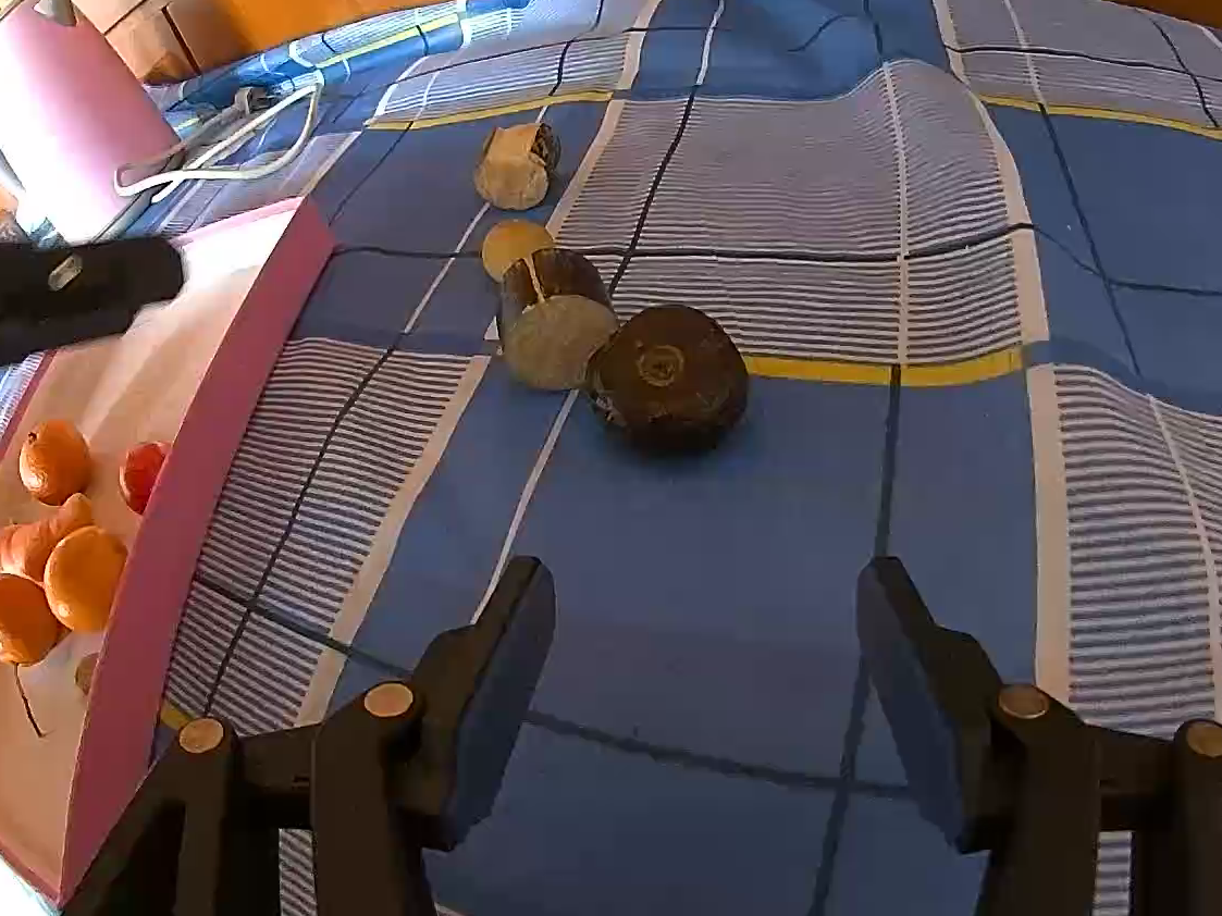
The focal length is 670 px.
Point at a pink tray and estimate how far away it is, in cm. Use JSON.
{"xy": [249, 306], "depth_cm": 21.2}
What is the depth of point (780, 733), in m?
0.125
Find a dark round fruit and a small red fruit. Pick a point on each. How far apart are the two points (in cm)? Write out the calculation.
Dark round fruit: pixel (673, 380), depth ≈ 16.7 cm
Small red fruit: pixel (140, 468), depth ≈ 17.5 cm
Offset in the image plane ≈ 19.6 cm
Depth offset = 17.5 − 16.7 = 0.8 cm
Distance = √(offset in the image plane² + depth offset²) = √(19.6² + 0.8²) = 19.6 cm
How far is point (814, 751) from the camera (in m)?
0.121
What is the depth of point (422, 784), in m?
0.061
